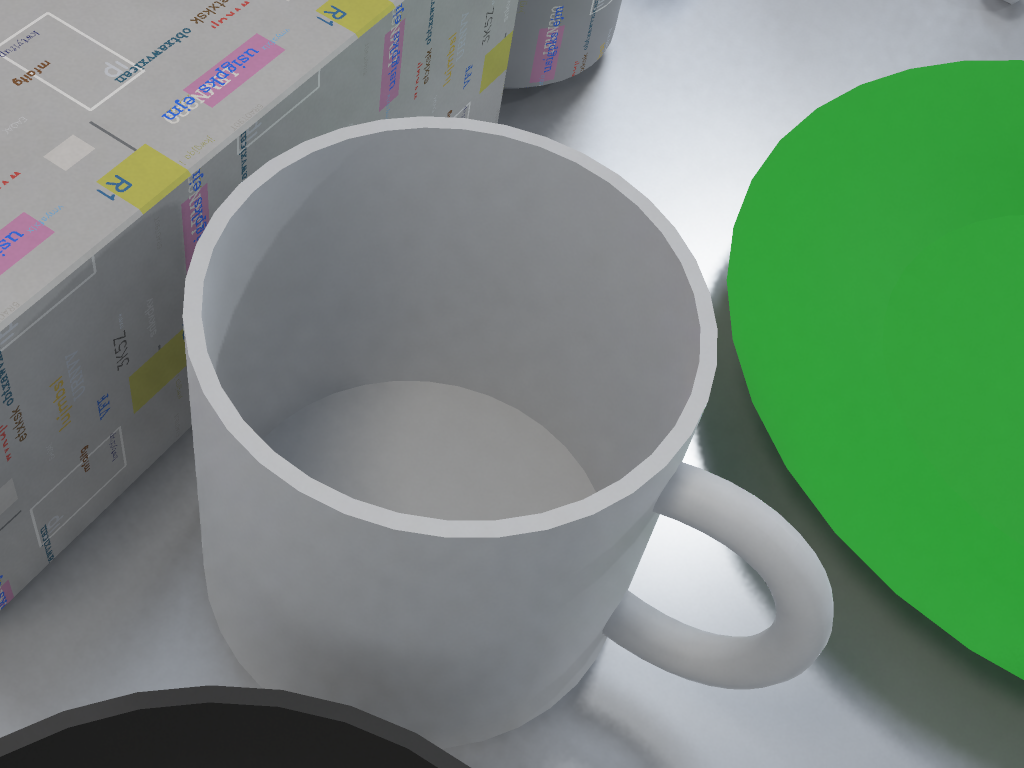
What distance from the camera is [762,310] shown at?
0.339m

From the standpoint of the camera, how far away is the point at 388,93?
1.032 feet

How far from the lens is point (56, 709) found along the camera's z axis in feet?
0.911

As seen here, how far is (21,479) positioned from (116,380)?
2.6 cm

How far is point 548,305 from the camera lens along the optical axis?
0.976ft

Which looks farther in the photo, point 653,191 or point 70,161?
point 653,191

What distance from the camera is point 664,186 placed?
1.260 ft

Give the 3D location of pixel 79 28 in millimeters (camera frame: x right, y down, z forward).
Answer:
(-85, -69, 278)

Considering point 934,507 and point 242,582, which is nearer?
point 242,582

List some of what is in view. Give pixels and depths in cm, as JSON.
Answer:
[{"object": "mug", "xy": [461, 398], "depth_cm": 32.9}]

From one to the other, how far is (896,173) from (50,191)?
227mm

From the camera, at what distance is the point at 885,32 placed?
436 mm

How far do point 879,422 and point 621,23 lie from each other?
0.503 feet

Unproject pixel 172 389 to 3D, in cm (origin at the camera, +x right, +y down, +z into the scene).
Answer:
(-7.2, 0.1, 30.1)

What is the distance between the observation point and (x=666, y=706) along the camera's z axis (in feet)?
0.969

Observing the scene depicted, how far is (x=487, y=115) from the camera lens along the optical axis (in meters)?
0.374

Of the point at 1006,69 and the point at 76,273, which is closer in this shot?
the point at 76,273

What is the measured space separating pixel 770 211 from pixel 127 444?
16.7 cm
